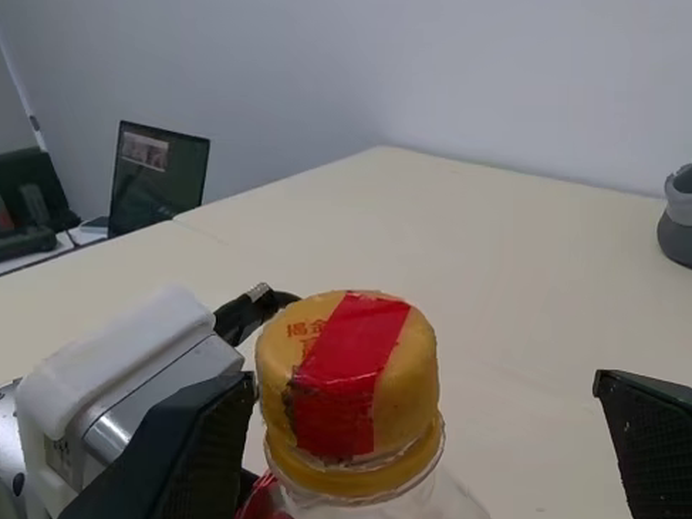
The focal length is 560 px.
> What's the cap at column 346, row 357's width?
2.7cm
